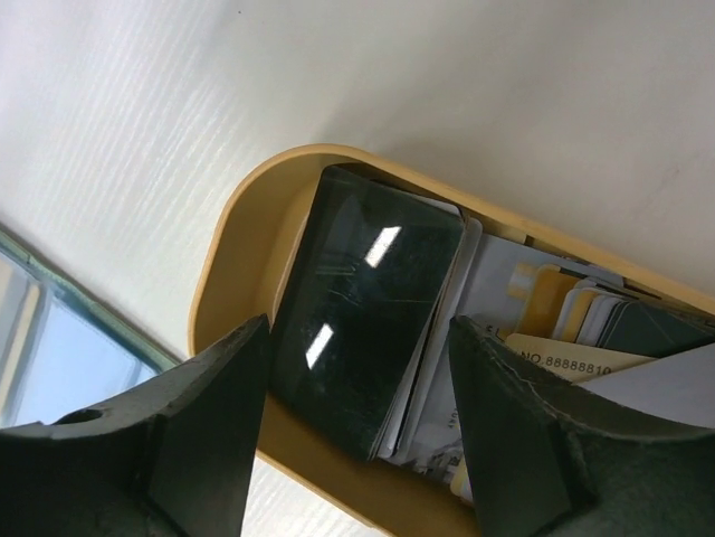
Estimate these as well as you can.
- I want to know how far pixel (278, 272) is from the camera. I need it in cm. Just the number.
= 17.6
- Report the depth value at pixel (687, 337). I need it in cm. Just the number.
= 12.3
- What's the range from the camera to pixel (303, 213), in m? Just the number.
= 0.169
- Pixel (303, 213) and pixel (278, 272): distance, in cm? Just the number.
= 2.4
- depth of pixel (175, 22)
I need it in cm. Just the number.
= 19.7
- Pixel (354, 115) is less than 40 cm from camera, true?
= yes
